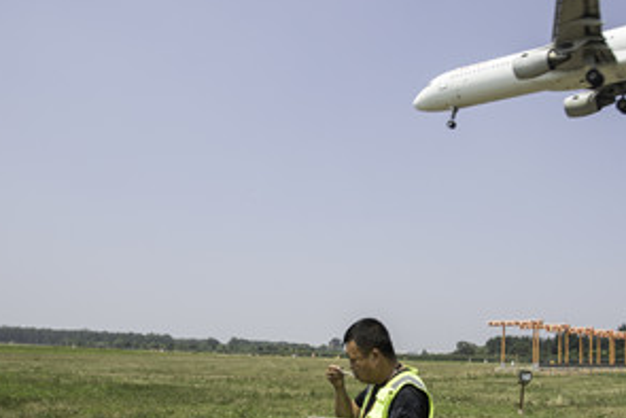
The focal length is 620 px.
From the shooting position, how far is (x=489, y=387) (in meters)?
23.6

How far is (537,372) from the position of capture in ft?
131

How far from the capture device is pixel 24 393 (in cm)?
1555

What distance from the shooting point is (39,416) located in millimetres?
11829

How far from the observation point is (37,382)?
63.1 feet

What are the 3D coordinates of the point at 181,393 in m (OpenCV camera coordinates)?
(-3.78, 5.44, 17.98)

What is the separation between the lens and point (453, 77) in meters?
24.5

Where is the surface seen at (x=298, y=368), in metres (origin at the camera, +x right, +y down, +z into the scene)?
(-0.95, 11.12, 42.04)

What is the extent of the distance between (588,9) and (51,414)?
16.6m

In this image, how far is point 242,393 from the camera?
732 inches

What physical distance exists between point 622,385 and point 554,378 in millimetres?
5471

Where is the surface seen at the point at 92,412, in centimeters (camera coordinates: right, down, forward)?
(-444, 420, 1272)

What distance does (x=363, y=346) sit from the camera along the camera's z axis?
4409 mm

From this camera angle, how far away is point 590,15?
1725 centimetres
